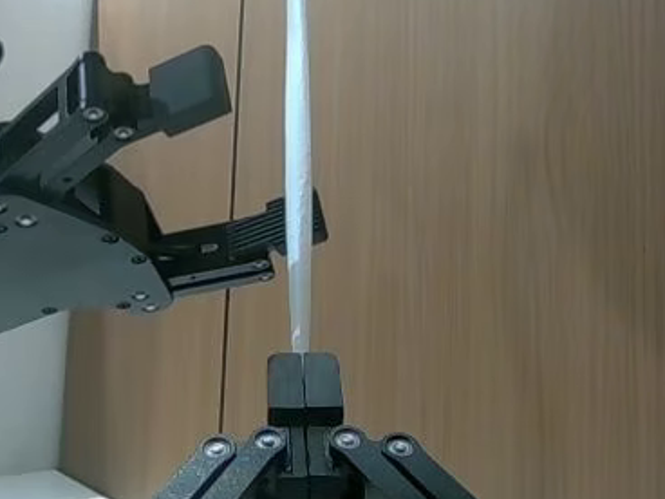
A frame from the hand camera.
Need to know how much deeper pixel 123,51 is than pixel 496,203. Answer: 42.1 centimetres.
Tell me the distance from the viewpoint to pixel 351,216. Answer: 62.0 centimetres.
What's the distance to pixel 136,24 from the camera position? Answer: 92.1 centimetres.
What depth does the camera see pixel 26,254 at? Answer: 25.7 centimetres.
Which is closer: pixel 326,263, pixel 206,335? Answer: Pixel 326,263.
